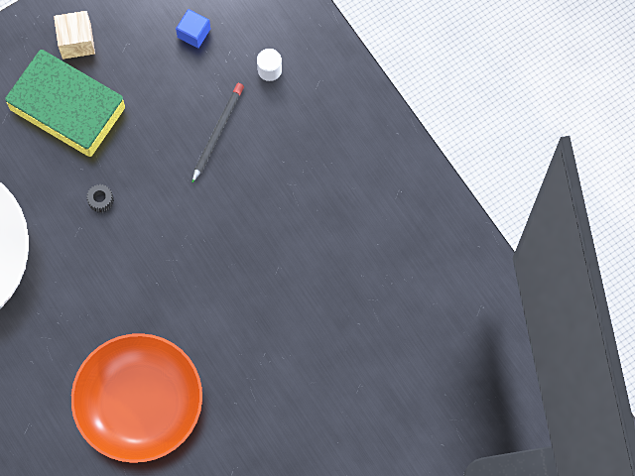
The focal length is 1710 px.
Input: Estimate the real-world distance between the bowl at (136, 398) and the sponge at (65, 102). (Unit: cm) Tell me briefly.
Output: Around 34 centimeters.
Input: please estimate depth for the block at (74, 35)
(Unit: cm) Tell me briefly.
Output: 193 centimeters or so.
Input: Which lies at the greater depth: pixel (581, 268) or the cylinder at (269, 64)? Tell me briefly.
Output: The cylinder at (269, 64), I'd say.
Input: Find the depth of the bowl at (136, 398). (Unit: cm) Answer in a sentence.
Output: The depth is 184 centimeters.
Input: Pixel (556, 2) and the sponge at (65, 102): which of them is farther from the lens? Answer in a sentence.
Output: I'd go with pixel (556, 2).
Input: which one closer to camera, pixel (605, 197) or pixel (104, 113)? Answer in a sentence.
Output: Pixel (104, 113) is nearer the lens.
